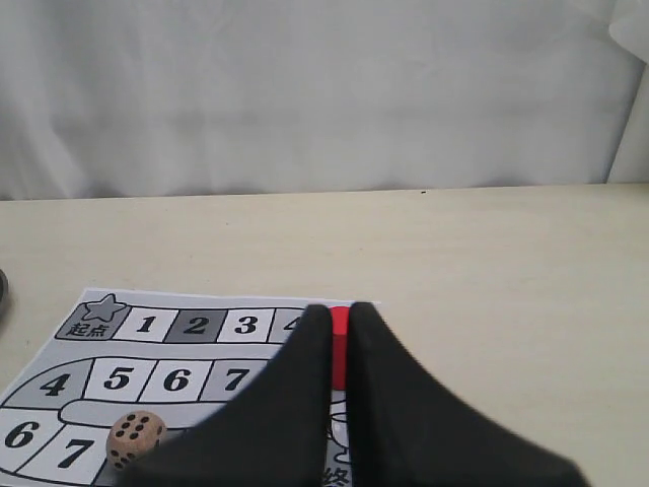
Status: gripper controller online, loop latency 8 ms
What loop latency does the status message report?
8 ms
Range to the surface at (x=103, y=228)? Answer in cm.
63.6 cm.
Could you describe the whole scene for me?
A pale wooden tabletop stands in front of a light grey, slightly wrinkled backdrop. On its left side lies a printed game board with numbered spaces, with a round brown item with dark holes on it and a red object near its edge. Dark gripper fingers reach in from the bottom of the view.
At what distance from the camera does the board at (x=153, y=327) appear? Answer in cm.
45.9 cm.
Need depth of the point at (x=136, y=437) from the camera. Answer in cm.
31.8 cm.
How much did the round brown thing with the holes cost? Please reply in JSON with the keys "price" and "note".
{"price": null, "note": "The price can't be told from the photo."}
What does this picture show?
It shows a dark gripper over a light tabletop, close to a numbered board game sheet with a round brown piece and a red object.
